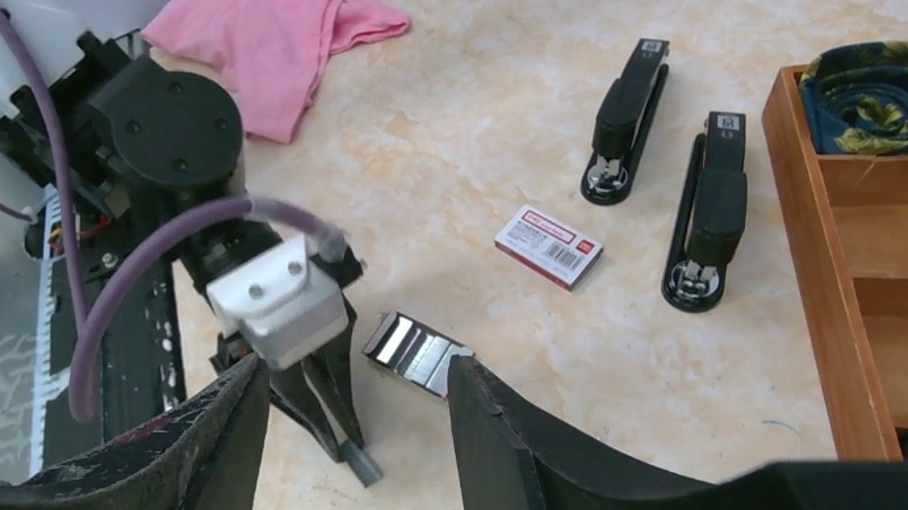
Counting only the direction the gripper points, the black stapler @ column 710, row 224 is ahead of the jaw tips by 16 centimetres.
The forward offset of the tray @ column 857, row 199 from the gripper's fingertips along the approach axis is 20 centimetres.
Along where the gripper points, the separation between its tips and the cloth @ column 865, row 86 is 26 centimetres.
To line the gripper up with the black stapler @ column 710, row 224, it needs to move 20 centimetres right.
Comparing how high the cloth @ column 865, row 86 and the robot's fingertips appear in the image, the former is higher.
